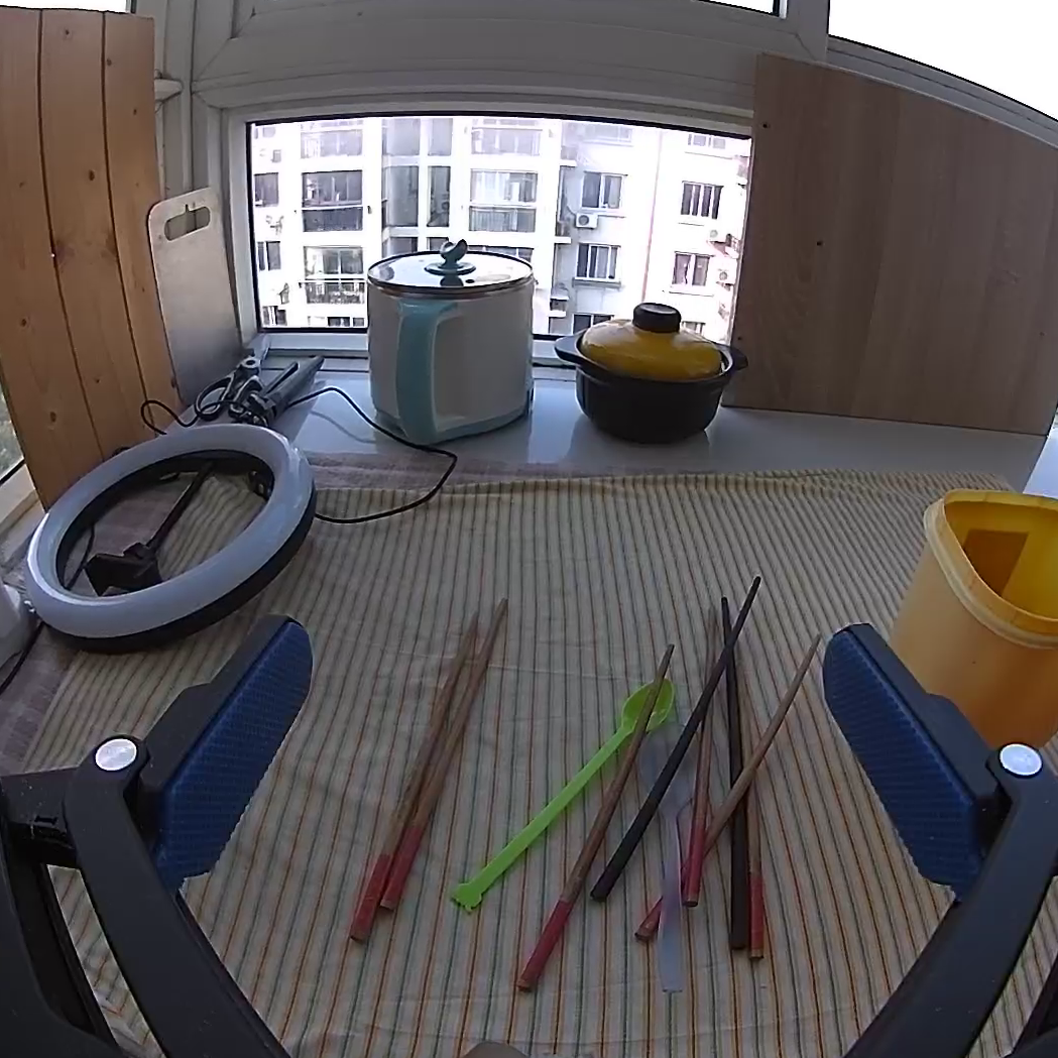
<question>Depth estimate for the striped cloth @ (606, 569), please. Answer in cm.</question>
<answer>44.7 centimetres</answer>
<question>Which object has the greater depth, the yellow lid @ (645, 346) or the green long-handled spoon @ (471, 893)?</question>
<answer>The yellow lid</answer>
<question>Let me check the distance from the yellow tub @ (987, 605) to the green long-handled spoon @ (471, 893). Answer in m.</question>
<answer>0.263 metres</answer>
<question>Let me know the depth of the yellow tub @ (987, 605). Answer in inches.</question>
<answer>8.6 inches</answer>
